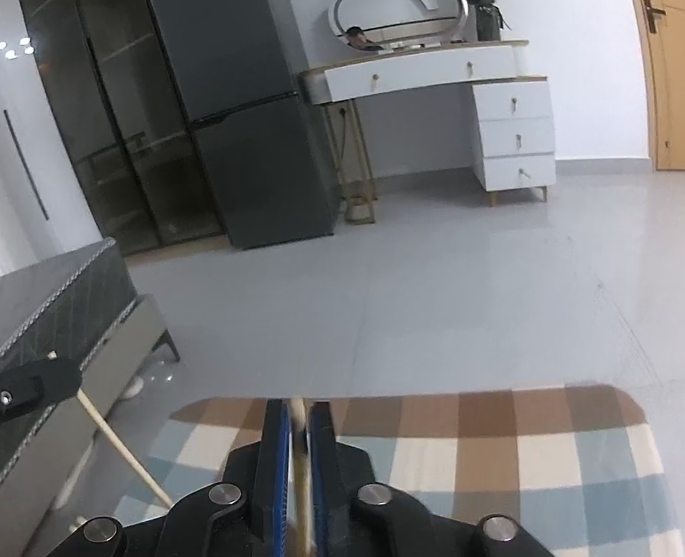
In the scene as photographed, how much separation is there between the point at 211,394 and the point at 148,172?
125.9 centimetres

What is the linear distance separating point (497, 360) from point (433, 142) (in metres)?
1.403

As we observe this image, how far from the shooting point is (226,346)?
46.86 inches

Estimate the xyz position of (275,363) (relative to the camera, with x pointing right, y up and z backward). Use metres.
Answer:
(-0.182, -0.231, -1.078)

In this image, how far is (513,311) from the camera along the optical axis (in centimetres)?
107.0

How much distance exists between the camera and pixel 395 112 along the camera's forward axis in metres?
1.933

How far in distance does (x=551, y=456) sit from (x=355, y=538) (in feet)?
1.123

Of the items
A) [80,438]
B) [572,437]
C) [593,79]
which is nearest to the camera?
[572,437]

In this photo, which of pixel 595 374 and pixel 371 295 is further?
pixel 371 295

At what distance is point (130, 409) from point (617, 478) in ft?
3.742

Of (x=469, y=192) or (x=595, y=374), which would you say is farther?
(x=469, y=192)

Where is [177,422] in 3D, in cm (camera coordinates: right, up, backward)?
(-20.9, -18.3, -46.2)

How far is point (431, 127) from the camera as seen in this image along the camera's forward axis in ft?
6.404

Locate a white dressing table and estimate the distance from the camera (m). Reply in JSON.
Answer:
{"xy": [452, 75], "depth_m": 1.377}

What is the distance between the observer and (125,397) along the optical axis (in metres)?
1.037

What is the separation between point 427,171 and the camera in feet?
6.777

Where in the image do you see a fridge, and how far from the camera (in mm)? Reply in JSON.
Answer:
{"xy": [235, 102], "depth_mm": 1464}

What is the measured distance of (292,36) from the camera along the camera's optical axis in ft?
5.088

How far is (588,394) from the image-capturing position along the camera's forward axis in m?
0.370
